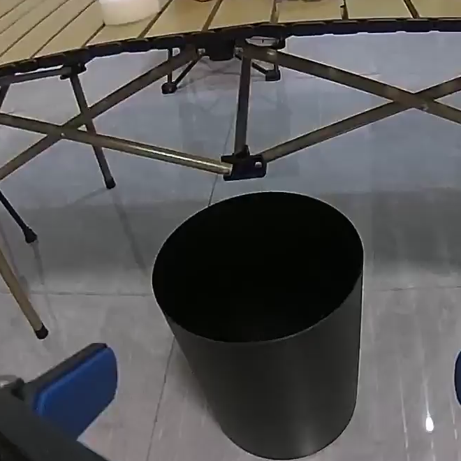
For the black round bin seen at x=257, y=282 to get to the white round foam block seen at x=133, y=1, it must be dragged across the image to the left.
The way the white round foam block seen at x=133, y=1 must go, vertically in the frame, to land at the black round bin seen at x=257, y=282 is down.
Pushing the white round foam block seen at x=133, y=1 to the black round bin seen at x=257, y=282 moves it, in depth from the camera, farther
